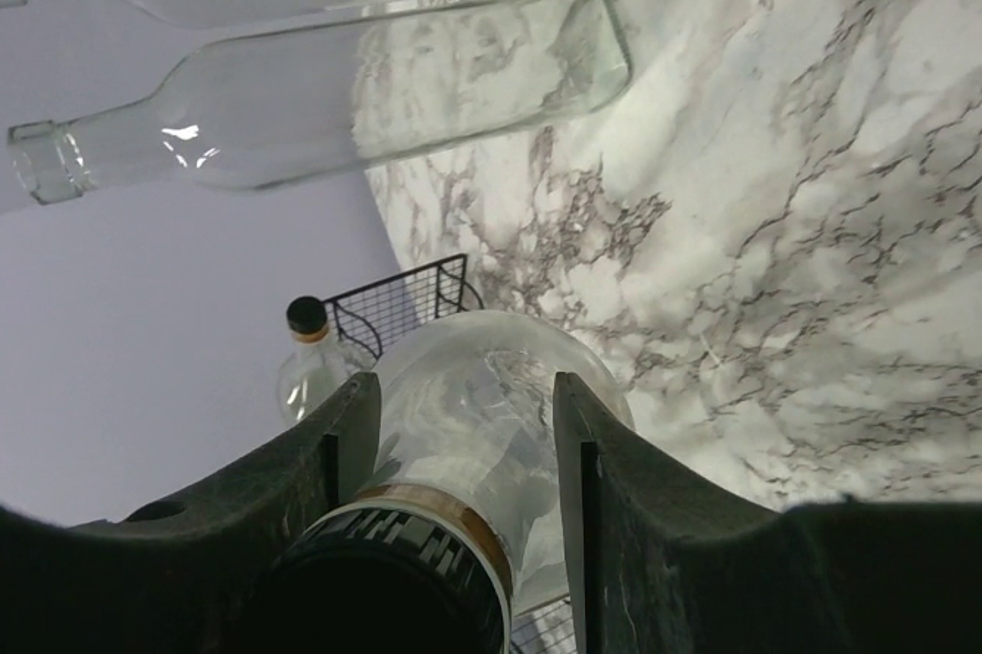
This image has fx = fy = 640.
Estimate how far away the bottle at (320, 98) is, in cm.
26.8
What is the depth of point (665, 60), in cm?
28.4
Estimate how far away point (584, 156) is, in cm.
36.7
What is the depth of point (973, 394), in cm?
20.3
